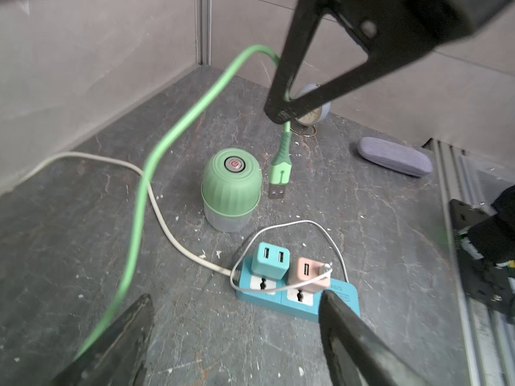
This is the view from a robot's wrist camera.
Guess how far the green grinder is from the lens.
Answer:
~0.284 meters
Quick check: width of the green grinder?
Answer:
~0.082 meters
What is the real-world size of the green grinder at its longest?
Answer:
~0.121 meters
